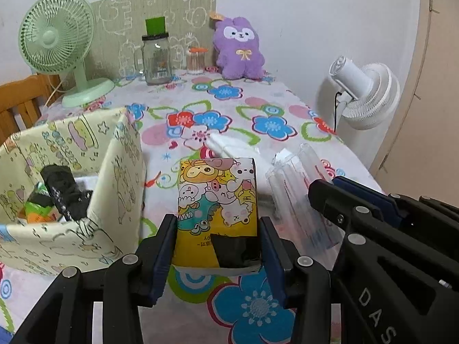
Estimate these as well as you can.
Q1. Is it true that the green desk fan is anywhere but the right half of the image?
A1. yes

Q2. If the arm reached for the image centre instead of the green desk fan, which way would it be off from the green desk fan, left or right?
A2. right

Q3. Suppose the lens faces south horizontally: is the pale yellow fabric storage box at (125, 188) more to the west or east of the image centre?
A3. east

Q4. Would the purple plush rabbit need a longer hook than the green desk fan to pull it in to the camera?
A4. yes

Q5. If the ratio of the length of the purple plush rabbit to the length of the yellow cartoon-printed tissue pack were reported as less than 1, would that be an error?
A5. yes

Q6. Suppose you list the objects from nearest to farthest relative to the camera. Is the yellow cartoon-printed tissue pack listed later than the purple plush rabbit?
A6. no

